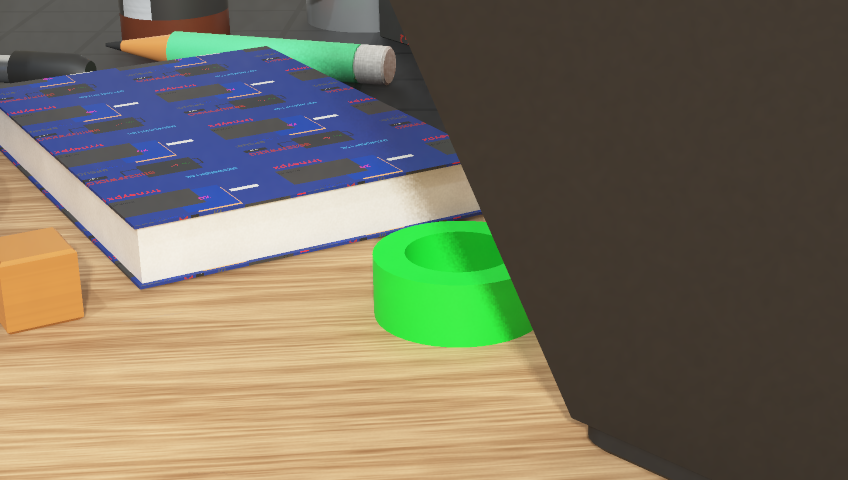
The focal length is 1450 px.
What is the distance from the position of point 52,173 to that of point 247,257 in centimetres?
9.9

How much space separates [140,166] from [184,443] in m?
0.16

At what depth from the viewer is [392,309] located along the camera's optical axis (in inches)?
16.31

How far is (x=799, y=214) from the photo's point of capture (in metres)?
0.24

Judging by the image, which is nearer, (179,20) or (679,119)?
(679,119)

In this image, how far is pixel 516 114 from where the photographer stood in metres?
0.28

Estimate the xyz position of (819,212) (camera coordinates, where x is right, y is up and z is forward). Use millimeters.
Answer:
(64, 4, 234)

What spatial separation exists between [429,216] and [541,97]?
23.2 centimetres

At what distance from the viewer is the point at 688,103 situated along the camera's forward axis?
0.24 m

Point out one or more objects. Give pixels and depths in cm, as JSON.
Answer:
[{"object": "book", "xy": [226, 162], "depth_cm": 49.7}]

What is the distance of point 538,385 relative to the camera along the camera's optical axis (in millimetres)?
386

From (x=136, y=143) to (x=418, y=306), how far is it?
0.16 m

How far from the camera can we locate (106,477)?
34.6 cm

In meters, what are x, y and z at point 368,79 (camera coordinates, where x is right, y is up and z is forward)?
(-0.025, 0.073, 0.660)

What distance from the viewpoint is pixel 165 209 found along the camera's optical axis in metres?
0.45

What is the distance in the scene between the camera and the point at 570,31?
246mm

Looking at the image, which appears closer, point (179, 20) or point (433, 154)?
point (433, 154)

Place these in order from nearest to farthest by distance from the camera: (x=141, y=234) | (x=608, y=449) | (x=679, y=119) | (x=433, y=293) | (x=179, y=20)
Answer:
(x=679, y=119) < (x=608, y=449) < (x=433, y=293) < (x=141, y=234) < (x=179, y=20)
